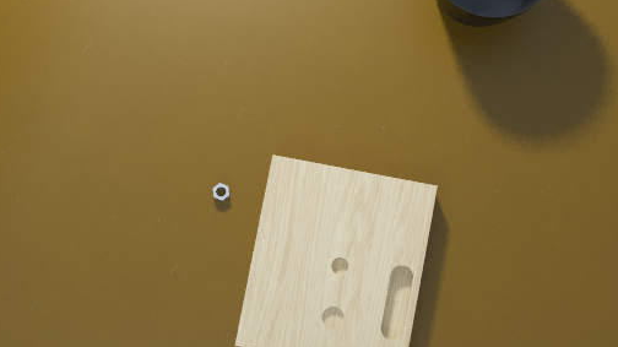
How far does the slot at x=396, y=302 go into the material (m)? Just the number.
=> 0.014
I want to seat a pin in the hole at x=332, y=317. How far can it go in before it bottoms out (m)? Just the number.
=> 0.005
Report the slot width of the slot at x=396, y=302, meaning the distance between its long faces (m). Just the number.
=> 0.023
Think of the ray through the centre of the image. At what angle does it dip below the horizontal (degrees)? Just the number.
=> 82
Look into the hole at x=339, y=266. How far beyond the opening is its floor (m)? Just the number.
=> 0.008
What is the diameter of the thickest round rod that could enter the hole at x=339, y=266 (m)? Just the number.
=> 0.017
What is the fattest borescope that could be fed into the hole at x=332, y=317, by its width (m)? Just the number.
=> 0.022
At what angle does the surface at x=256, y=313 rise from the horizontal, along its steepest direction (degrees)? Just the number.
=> 0
